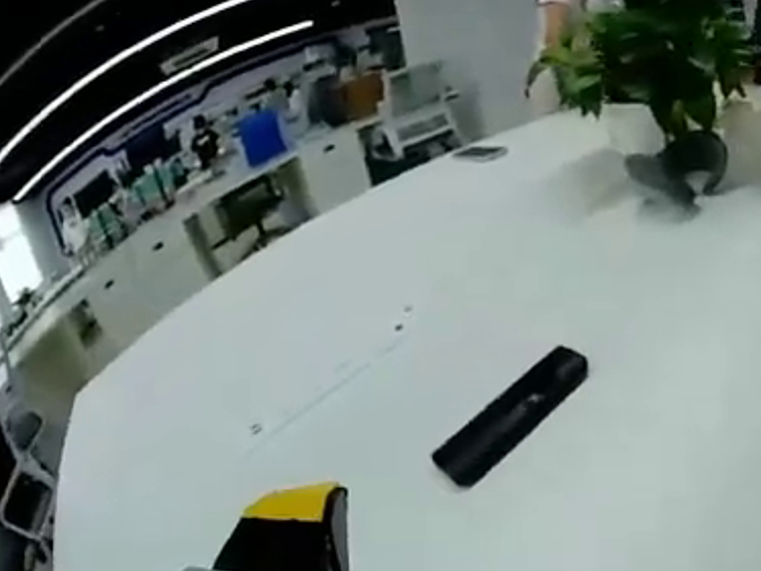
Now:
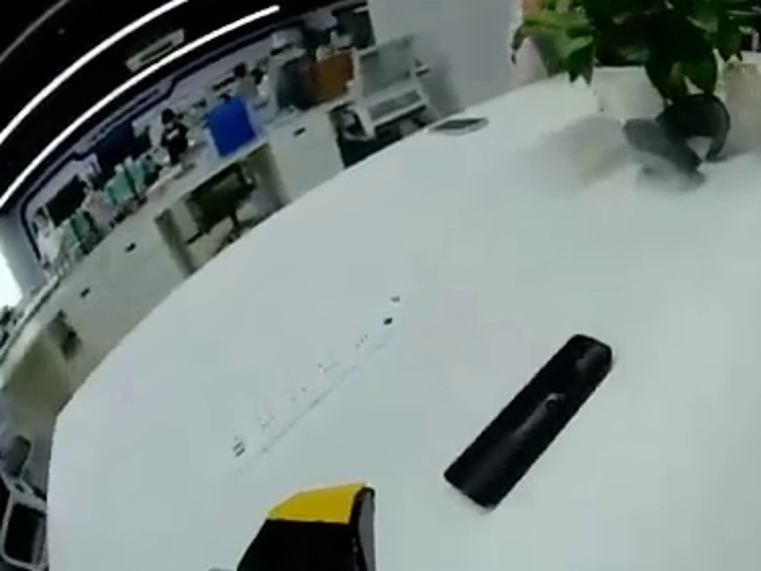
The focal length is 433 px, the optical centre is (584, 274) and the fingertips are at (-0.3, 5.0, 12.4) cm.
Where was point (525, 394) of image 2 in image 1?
[509, 394]
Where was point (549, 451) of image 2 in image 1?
[525, 444]
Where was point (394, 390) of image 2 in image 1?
[398, 387]
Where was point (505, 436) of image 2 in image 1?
[487, 427]
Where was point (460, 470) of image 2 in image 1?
[445, 453]
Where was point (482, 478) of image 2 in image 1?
[464, 462]
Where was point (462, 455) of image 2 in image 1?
[448, 441]
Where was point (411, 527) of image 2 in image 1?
[397, 502]
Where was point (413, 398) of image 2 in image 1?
[414, 394]
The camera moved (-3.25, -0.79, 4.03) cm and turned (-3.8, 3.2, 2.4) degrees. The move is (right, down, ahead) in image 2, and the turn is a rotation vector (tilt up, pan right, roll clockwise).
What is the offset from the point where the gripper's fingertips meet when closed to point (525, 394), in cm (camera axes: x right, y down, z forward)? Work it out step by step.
Match in image 1: (509, 394)
Lens distortion: small
Corrected for the turn = (509, 394) rotated by (3.8, -3.2, -2.4) degrees = (490, 368)
Disparity in x = 490 − 525 = -35 px
Pixels from centre = 490 − 584 = -94 px
Depth = (focal length × move right − pixels from centre × move ahead) / disparity = (433 × (-3.25) − (-94) × 4.03) / (-35) = (-1407.25 − (-378.82)) / (-35) = -1028.43 / (-35) = 29.4 cm
Right of the camera ≈ -4.1 cm
Down from the camera ≈ 8.4 cm
Offset = (right, down, depth) − fingertips = (-4.1, 8.4, 29.4) − (-0.3, 5.0, 12.4) = (-3.8, 3.4, 17.0) cm
Would the fingertips close on that exact spot? no
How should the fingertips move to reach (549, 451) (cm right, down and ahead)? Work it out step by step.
Match in image 1: (525, 444)
Lens distortion: small
Corrected for the turn = (525, 444) rotated by (3.8, -3.2, -2.4) degrees = (508, 416)
Disparity in x = 508 − 549 = -41 px
Pixels from centre = 508 − 584 = -76 px
Depth = (focal length × move right − pixels from centre × move ahead) / disparity = (433 × (-3.25) − (-76) × 4.03) / (-41) = (-1407.25 − (-306.28)) / (-41) = -1100.97 / (-41) = 26.9 cm
Right of the camera ≈ -2.3 cm
Down from the camera ≈ 11.6 cm
Offset = (right, down, depth) − fingertips = (-2.3, 11.6, 26.9) − (-0.3, 5.0, 12.4) = (-2.0, 6.6, 14.5) cm
Would the fingertips close on that exact spot? no
